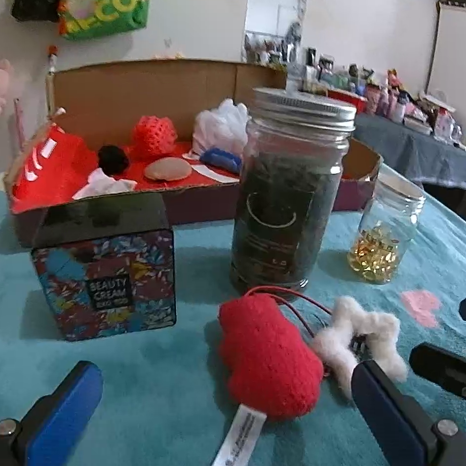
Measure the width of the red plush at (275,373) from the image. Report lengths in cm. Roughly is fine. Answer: 4 centimetres
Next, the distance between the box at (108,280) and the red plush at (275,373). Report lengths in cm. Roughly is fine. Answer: 9 centimetres
